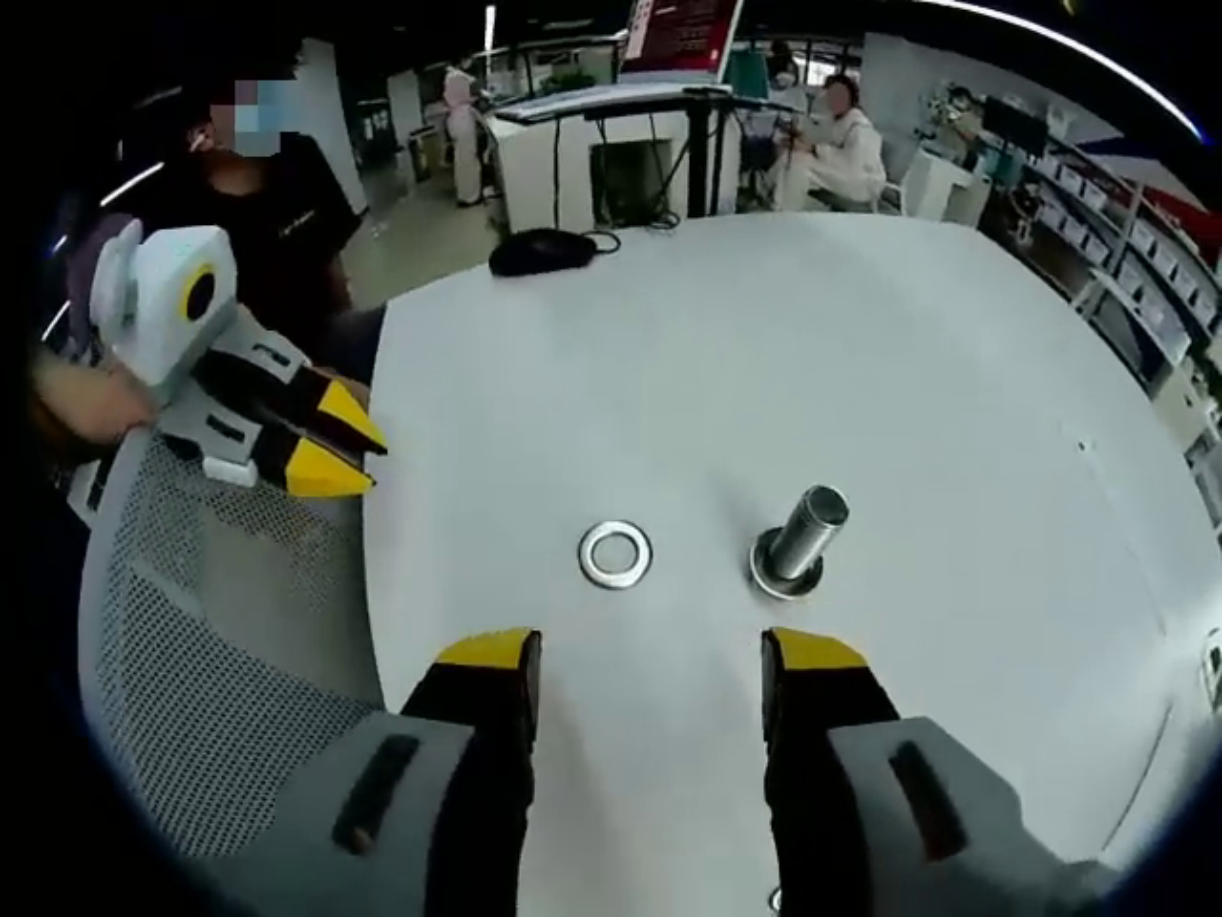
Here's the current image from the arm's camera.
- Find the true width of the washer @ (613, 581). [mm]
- 35 mm
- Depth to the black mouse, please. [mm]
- 354 mm
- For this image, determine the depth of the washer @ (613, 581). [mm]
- 186 mm
